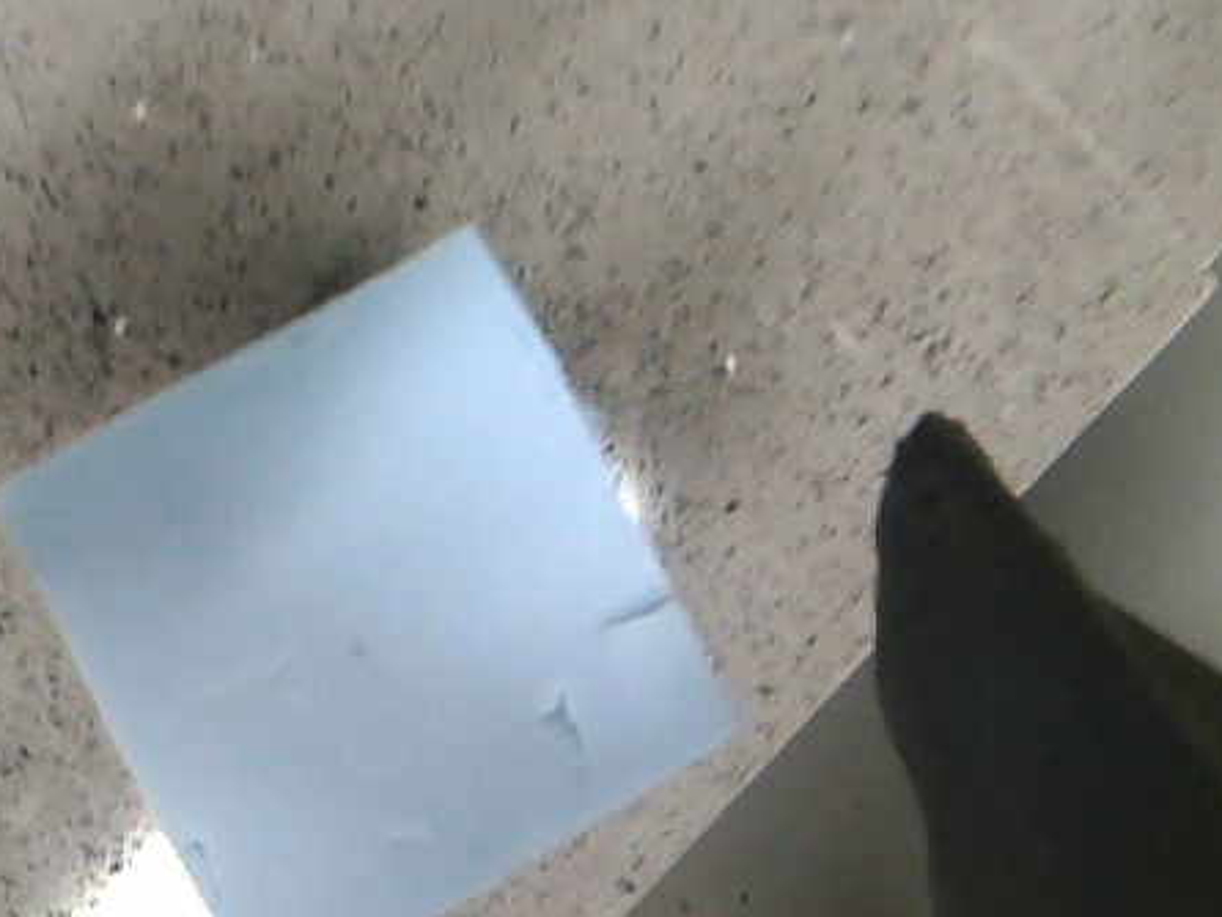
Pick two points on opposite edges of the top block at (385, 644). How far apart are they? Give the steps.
True span ≈ 6.0 cm
Opposite edges: (229, 357), (510, 873)
Span in the image = √((510 − 229)² + (873 − 357)²) = 588 px
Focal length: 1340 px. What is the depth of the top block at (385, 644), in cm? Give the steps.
Depth = focal length × true span / span in the image = 1340 × 6.0 / 588 = 13.7 cm
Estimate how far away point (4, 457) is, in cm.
25.3
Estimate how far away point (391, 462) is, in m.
0.141
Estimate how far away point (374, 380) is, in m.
0.142
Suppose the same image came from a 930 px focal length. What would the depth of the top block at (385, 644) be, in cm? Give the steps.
Depth = focal length × true span / span in the image = 930 × 6.0 / 588 = 9.5 cm
